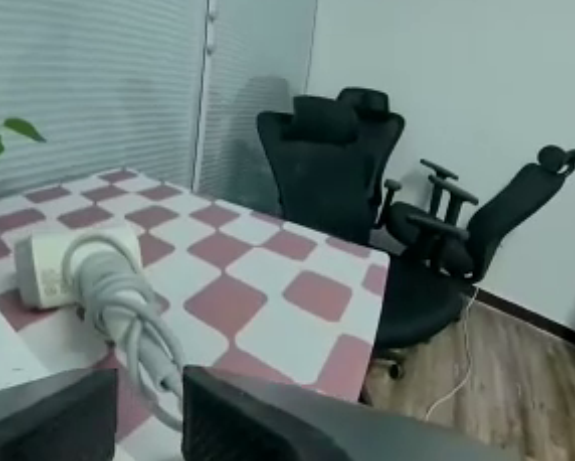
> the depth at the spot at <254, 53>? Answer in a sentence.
The spot at <254, 53> sits 118.9 cm from the camera.
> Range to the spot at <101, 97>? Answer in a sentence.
The range from the camera to the spot at <101, 97> is 58.6 cm.
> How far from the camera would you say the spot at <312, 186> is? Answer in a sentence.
From where the picture was taken, the spot at <312, 186> is about 128.3 cm away.
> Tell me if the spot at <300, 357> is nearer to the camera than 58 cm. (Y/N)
Y
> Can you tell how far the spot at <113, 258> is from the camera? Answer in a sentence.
The distance between the lens and the spot at <113, 258> is 22.4 cm.
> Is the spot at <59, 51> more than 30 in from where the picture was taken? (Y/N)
N
